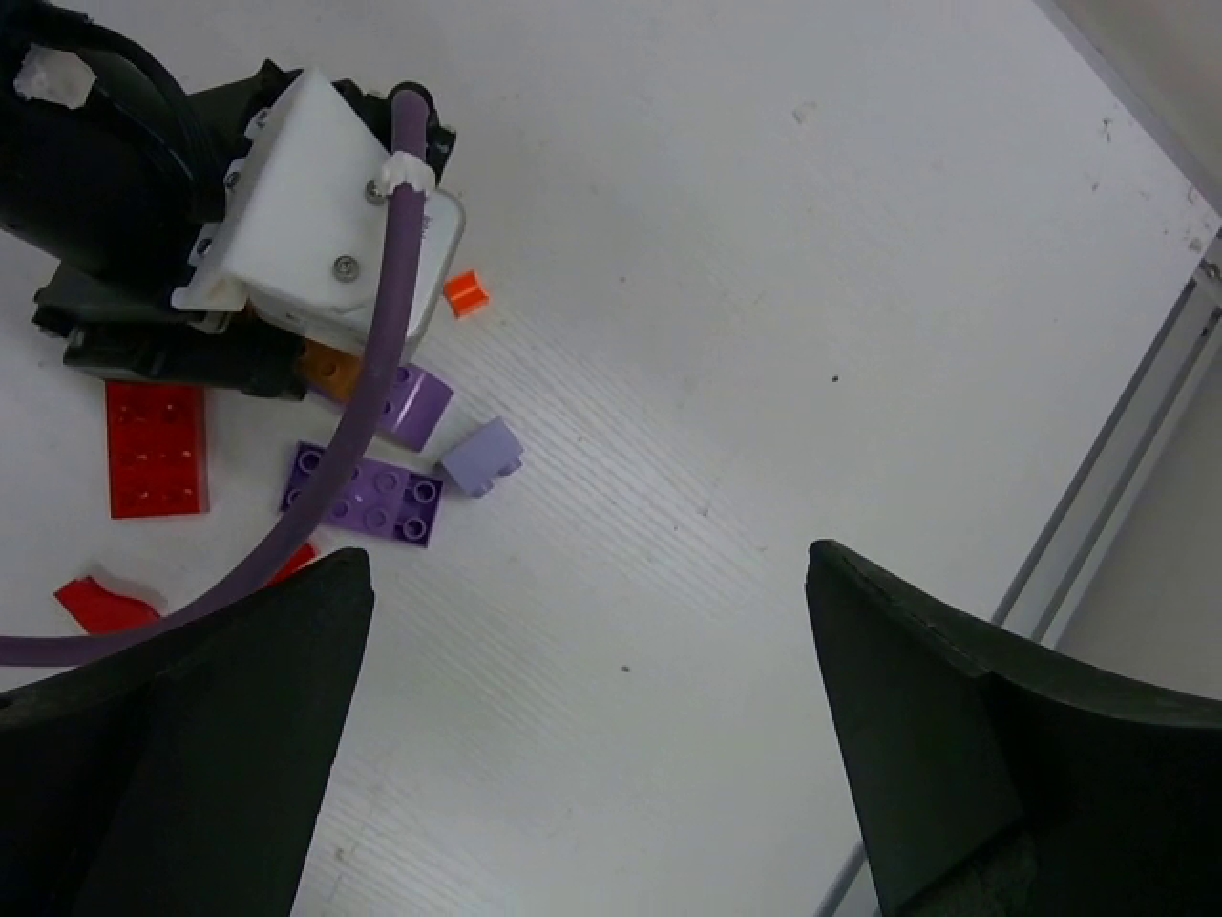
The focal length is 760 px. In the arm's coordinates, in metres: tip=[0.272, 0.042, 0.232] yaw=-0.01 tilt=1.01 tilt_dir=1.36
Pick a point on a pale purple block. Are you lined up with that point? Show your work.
Pale purple block: at (485, 457)
Where the gripper would land if it went straight down: (472, 553)
Gap right in the picture: about 0.002 m
Gap up in the picture: about 0.041 m
Picture right, in the arm's axes = (cos(yaw), sin(yaw)) = (cos(-0.01), sin(-0.01)) = (1.000, -0.010)
Picture up, in the arm's axes = (-sin(yaw), cos(yaw)) = (0.010, 1.000)
Move = gap right * picture right + gap up * picture up = 0.002 * (1.000, -0.010) + 0.041 * (0.010, 1.000) = (0.002, 0.041) m
Goal = tip + move = (0.272, 0.042) + (0.002, 0.041) = (0.274, 0.083) m
Length of the move = sqrt(0.002^2 + 0.041^2) = 0.041 m
Lined up (within 0.02 m)? 0.041 >= 0.02, so no
